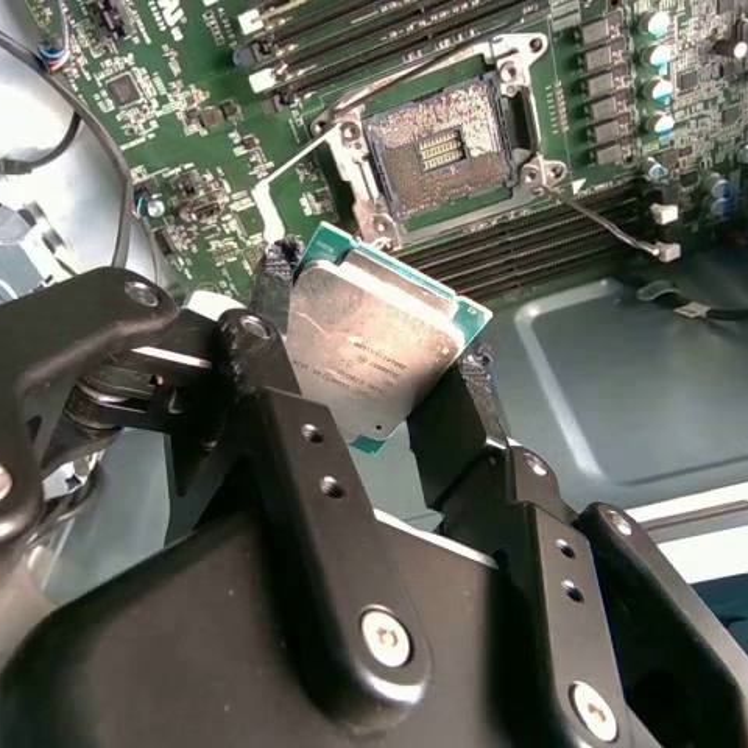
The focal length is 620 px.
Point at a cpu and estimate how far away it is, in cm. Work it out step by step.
Pixel: (371, 351)
Edges: (290, 304), (433, 383)
Size in pixels = √((433 - 290)² + (383 - 304)²) = 163 px
Actual size ≈ 3.9 cm
Distance from the camera = focal length · actual size / size in pixels = 620 · 3.9 / 163 = 14.8 cm
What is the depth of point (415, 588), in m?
0.080
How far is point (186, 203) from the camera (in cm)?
29.2
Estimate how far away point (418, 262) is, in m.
0.309
